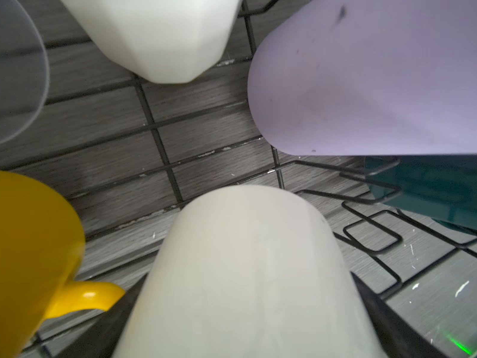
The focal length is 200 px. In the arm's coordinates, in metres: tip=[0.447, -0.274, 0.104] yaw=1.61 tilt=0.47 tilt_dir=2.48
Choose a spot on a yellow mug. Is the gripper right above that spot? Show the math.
Yellow mug: pixel (18, 228)
Spot straight below the gripper: (217, 227)
Error right in the picture ≈ -0.092 m
Error up in the picture ≈ 0.031 m
Picture right, in the arm's axes = (cos(yaw), sin(yaw)) = (cos(1.61), sin(1.61)) = (-0.039, 0.999)
Picture up, in the arm's axes = (-sin(yaw), cos(yaw)) = (-0.999, -0.039)
Move = error right × picture right + error up × picture up = -0.092 × (-0.039, 0.999) + 0.031 × (-0.999, -0.039) = (-0.027, -0.093) m
New position = tip + move = (0.447, -0.274) + (-0.027, -0.093) = (0.420, -0.367) m
Length of the move = √((-0.027)² + (-0.093)²) = 0.097 m
Lined up (within 0.02 m)? 0.097 ≥ 0.02, so no
